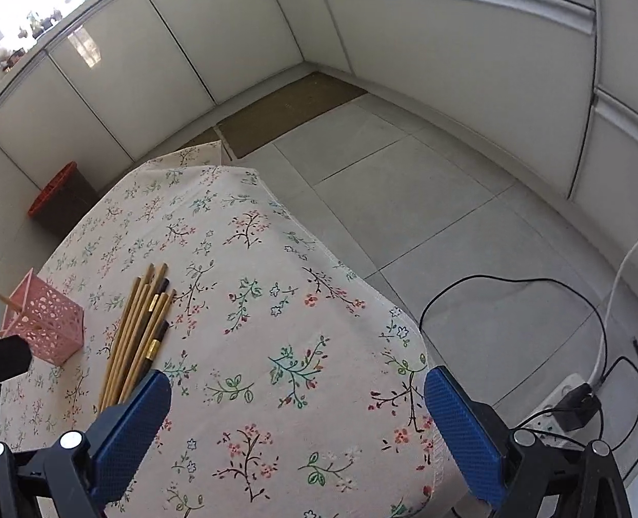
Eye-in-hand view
1. What depth does the camera see the point at 343,197 at?
68.1 cm
2. please estimate depth for the point at 37,190
88.2 cm
3. Is the point at 190,218 set back farther from the camera than the point at 320,340? Answer yes or no.
yes
4. Looking at this photo, what's the depth of the point at 224,497?
16.4 cm
5. What's the distance to the point at 81,191 from the camera position?
84.2 cm
6. Tell me the distance from the viewpoint to the point at 456,478.
14.0 cm
7. Please give distance of the point at 81,191 from the point at 224,497.
108.7 cm
